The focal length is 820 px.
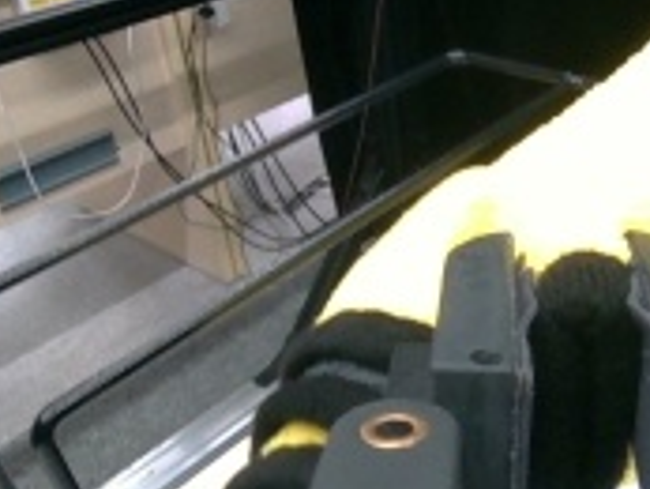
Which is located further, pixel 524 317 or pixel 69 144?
pixel 69 144

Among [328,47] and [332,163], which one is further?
[332,163]

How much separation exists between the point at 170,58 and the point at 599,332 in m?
1.521

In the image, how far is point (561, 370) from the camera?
88 mm

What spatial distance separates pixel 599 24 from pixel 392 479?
1.305 meters

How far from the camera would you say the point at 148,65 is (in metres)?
1.518

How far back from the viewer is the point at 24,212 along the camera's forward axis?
1462mm

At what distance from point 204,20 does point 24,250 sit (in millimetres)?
775

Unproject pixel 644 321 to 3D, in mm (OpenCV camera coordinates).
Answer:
(34, 8, 83)

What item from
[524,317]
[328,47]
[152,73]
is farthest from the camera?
[152,73]

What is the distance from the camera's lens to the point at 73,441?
1.519m

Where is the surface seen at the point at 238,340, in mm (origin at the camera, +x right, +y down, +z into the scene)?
(-164, 195, 1712)

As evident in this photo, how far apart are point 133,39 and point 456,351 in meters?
1.487

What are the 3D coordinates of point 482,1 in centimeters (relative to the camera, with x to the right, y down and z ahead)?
(27.0, -41.1, 136.4)

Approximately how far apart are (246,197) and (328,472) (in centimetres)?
176.9

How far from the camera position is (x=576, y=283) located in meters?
0.091

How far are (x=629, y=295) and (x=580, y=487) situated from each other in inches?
0.88

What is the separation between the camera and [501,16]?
4.477 feet

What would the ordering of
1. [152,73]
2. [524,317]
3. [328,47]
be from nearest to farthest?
[524,317] → [328,47] → [152,73]

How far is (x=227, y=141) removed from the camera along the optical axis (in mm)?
1699

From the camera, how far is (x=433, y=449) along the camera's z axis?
0.065 meters

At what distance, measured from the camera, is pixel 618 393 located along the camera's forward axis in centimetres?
8.7
